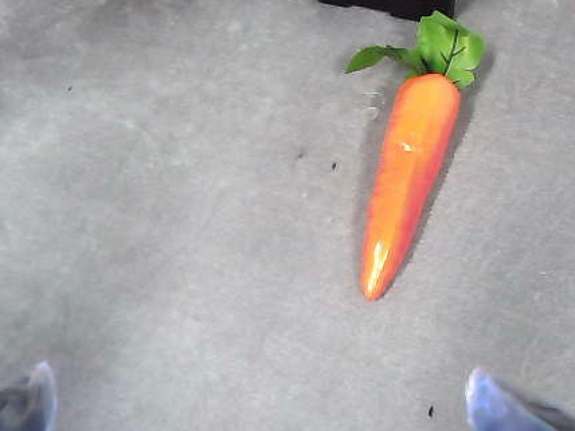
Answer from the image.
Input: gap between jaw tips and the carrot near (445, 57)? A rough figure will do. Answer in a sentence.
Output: The distance from the fingertips to the carrot near (445, 57) is 12 inches.
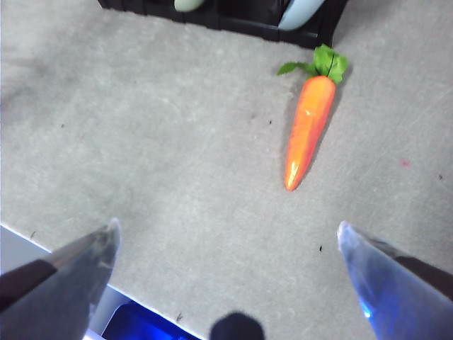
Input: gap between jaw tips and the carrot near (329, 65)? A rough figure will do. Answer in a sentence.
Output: The distance from the fingertips to the carrot near (329, 65) is 13 inches.
